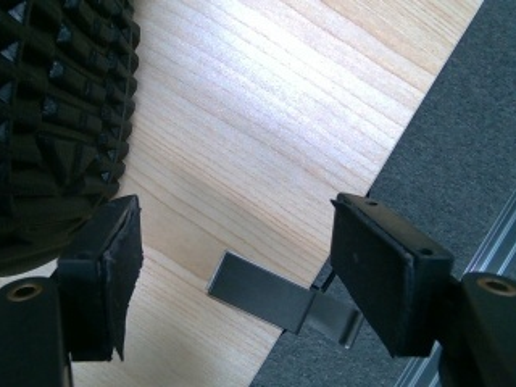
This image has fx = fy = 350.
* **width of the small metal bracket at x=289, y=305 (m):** 0.020
